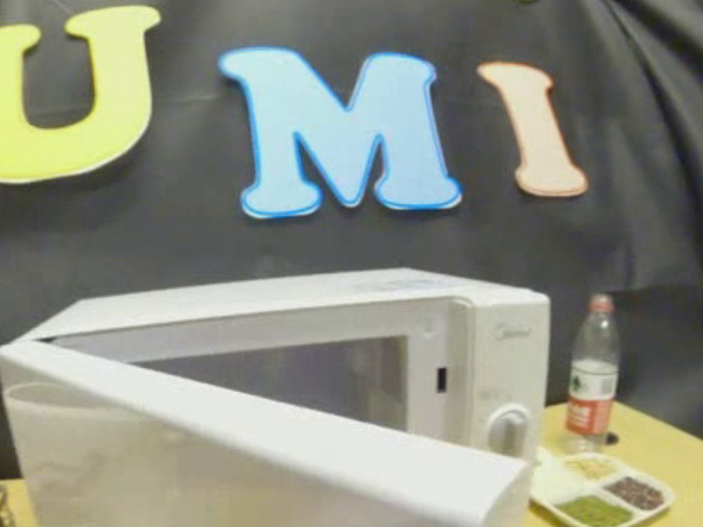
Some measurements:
Input: Does pixel <129, 211> appear closer to the camera than pixel <208, 336> in this picture?
Output: nope
Input: Please report the distance between the lens and pixel <234, 271>. I need it in centimeters.
Output: 78.9
Input: how far pixel <234, 271> from pixel <73, 7>
I need it in centimeters.
Output: 58.7
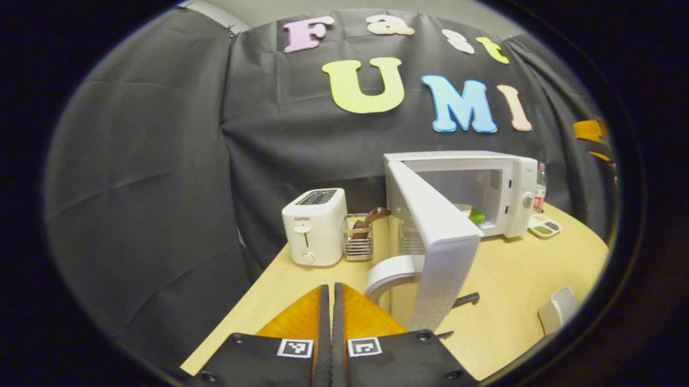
Input: Please report the distance between the lens and pixel <202, 321>. I need it in centimeters.
Output: 44.1
Input: how far pixel <294, 171> from pixel <304, 299>
I need it in centimeters.
Output: 75.6
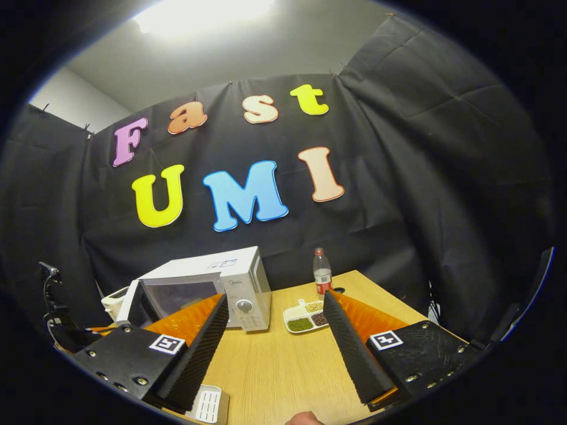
Input: Please report the distance between the lens and pixel <203, 134>. I need it in centimeters.
Output: 83.1
Input: how far pixel <233, 342> from pixel <352, 113>
I need it in centimeters.
Output: 128.4
